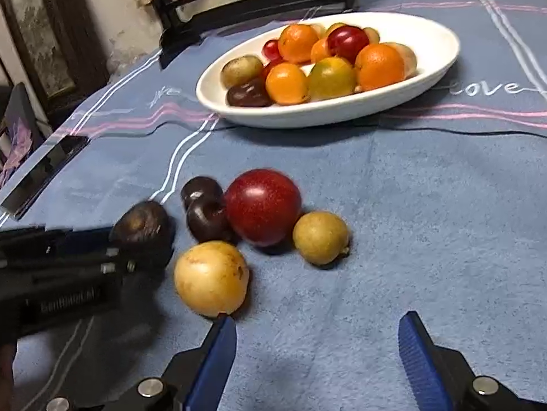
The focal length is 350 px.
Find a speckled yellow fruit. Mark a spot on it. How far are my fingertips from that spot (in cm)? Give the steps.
Where the fingertips would meet: at (322, 327), depth ≈ 12.9 cm
Speckled yellow fruit: at (319, 234), depth ≈ 16.2 cm
Ahead = object depth - fingertip depth = 16.2 - 12.9 = 3.3 cm
Right of the fingertips ≈ -0.1 cm
Down from the fingertips ≈ -3.6 cm
Distance = √(ahead² + right² + down²) = √(3.3² + (-0.1)² + (-3.6)²) = 4.9 cm
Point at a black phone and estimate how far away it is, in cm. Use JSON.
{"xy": [67, 143], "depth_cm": 39.0}
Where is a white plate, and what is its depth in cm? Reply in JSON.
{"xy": [434, 45], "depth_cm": 28.9}
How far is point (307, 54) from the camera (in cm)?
33.1
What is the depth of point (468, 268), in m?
0.153
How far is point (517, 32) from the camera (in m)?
0.316
